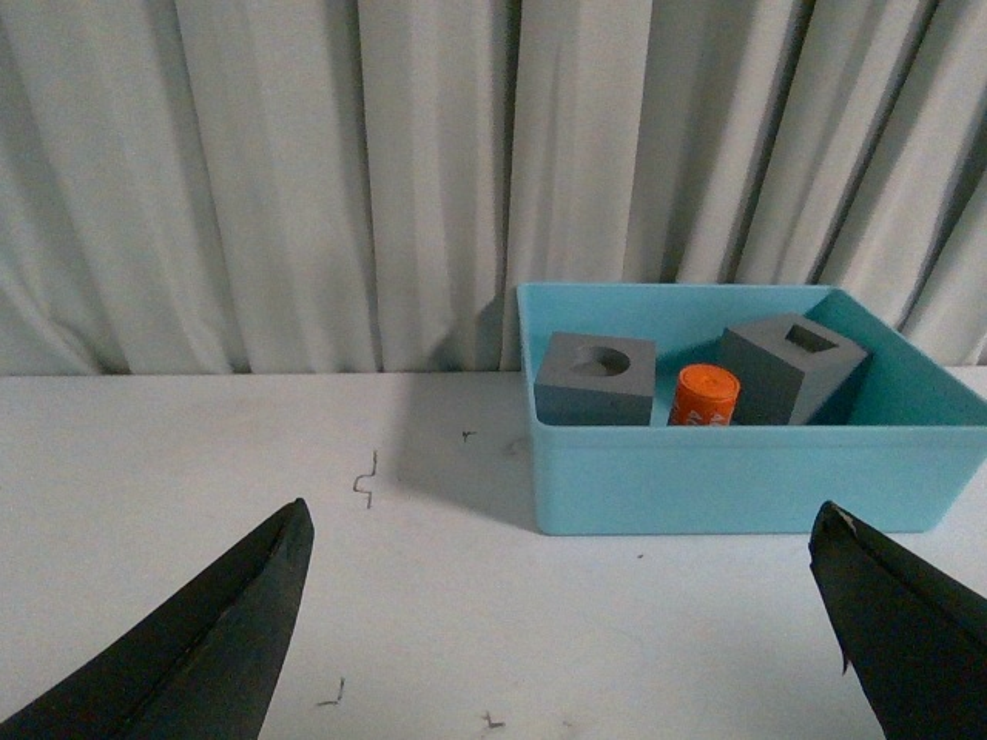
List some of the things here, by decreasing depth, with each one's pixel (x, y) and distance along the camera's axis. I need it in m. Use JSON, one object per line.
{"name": "gray curtain", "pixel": [187, 185], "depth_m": 0.524}
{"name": "gray foam block", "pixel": [791, 369], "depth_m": 0.488}
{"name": "orange pill bottle", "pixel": [705, 393], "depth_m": 0.457}
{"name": "gray foam block", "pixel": [582, 380], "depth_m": 0.456}
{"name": "teal storage bin", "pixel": [794, 509], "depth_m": 0.430}

